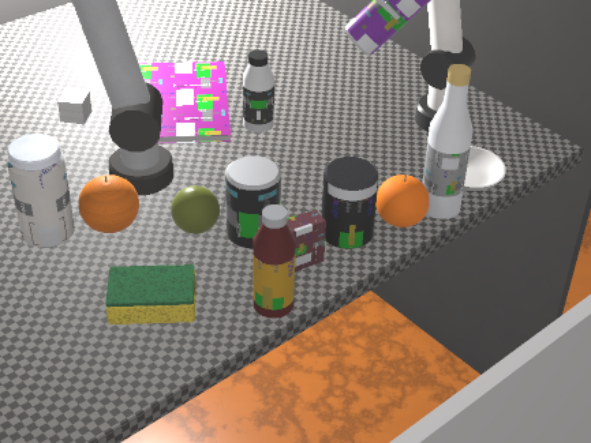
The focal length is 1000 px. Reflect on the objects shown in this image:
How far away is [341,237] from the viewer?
1359 millimetres

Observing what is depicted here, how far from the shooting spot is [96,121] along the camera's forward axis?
5.250 ft

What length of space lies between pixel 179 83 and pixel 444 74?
0.45 metres

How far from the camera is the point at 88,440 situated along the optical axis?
111.7cm

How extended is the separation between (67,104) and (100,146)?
91mm

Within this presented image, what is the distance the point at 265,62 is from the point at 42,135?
1.229ft

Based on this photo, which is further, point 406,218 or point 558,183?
point 558,183

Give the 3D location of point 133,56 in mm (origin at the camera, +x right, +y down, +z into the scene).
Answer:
(-217, -221, 1351)

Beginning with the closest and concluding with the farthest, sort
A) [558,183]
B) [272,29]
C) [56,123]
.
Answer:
1. [56,123]
2. [558,183]
3. [272,29]

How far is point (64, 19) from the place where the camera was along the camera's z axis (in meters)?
1.85

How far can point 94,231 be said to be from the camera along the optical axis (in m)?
1.39

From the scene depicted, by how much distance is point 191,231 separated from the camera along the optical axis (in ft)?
4.48

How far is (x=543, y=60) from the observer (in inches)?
63.64

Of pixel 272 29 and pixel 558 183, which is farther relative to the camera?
pixel 272 29

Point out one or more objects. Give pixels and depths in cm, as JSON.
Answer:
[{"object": "sponge", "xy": [150, 295], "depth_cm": 124.4}, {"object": "can", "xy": [250, 196], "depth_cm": 130.9}, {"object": "bottle", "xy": [449, 147], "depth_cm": 135.2}]

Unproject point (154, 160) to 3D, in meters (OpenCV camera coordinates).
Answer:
(-0.202, -0.089, 1.452)

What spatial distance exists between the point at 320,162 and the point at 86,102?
1.259ft

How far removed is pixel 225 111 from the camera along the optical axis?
1611mm
